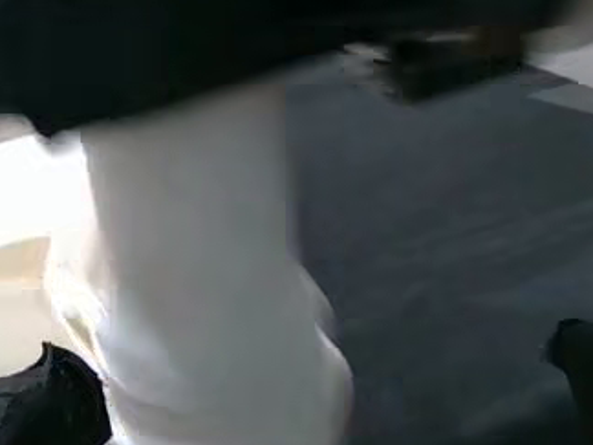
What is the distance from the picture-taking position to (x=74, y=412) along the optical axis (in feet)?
0.30

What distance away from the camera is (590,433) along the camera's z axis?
98 millimetres

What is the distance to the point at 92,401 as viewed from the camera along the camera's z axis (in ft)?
0.33

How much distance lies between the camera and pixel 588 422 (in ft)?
0.32

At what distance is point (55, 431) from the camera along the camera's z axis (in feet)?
0.28

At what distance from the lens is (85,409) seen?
0.10 metres

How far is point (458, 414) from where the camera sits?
8.74 inches
